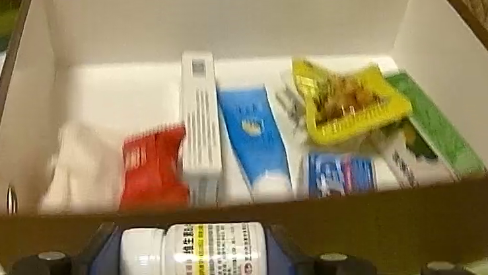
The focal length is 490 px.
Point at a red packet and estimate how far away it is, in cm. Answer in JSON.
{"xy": [152, 164], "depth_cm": 31.4}
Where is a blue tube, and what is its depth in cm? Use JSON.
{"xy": [254, 137], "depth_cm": 38.4}
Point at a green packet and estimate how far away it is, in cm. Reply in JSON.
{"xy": [432, 123], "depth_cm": 33.4}
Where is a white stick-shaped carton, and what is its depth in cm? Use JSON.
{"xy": [199, 119], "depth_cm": 35.5}
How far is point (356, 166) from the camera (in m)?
0.337
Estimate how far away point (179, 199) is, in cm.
30.4
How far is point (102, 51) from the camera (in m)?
0.439
